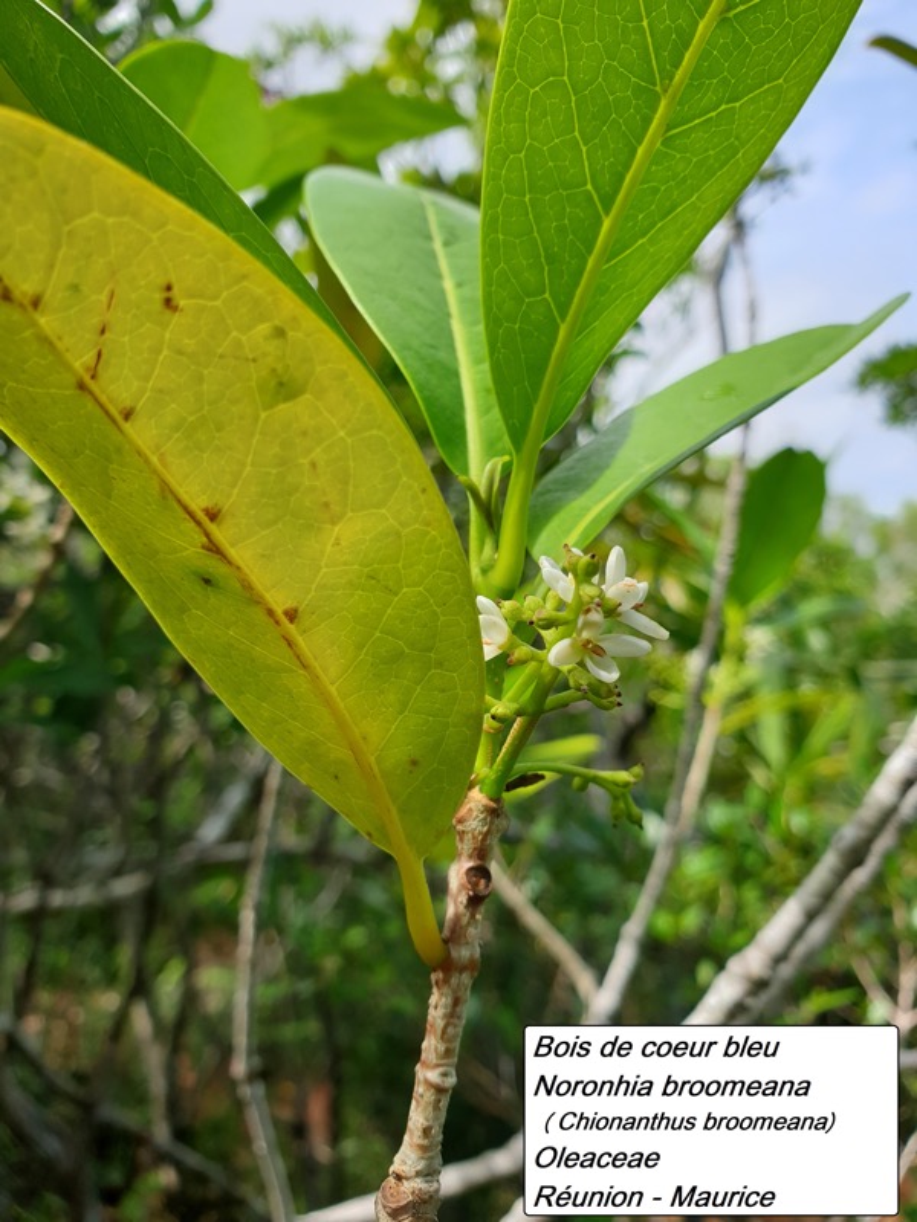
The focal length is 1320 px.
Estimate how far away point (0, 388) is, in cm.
13.4
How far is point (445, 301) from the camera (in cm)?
20.9
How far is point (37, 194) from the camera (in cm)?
12.3
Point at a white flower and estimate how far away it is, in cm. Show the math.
Pixel: (596, 648)
Opposite edges: (552, 646), (648, 649)
Size in the image = sqrt((648 - 552)^2 + (649 - 646)^2) = 96 px
Actual size: about 1.1 cm
Distance from the camera = focal length * actual size / size in the image = 1320 * 1.1 / 96 = 15.1 cm
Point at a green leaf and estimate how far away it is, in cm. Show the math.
Pixel: (679, 428)
Opposite edges: (529, 532), (902, 297)
Size in the image = sqrt((902 - 529)^2 + (532 - 297)^2) = 441 px
Actual size: about 6.2 cm
Distance from the camera = focal length * actual size / size in the image = 1320 * 6.2 / 441 = 18.6 cm
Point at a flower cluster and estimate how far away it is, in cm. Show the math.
Pixel: (576, 617)
Opposite edges: (482, 628), (654, 620)
Size in the image = sqrt((654 - 482)^2 + (628 - 620)^2) = 172 px
Actual size: about 2.1 cm
Distance from the camera = focal length * actual size / size in the image = 1320 * 2.1 / 172 = 16.1 cm
